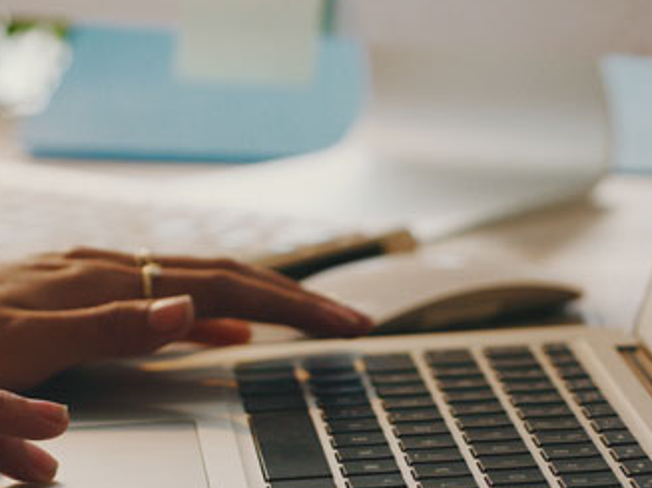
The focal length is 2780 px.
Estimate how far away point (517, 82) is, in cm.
114.8
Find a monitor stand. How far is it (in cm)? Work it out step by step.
Pixel: (443, 142)
Edge pixels: (200, 198), (607, 106)
Size in the image = √((607 − 200)² + (198 − 106)²) = 417 px
Physical size ≈ 17.1 cm
Depth = focal length × physical size / size in the image = 2780 × 17.1 / 417 = 114.0 cm
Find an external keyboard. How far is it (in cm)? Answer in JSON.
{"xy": [28, 216], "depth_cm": 99.8}
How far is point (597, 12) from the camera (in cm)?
103.6
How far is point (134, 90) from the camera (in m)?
1.253
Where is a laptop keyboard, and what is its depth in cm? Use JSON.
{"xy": [447, 451], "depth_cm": 73.0}
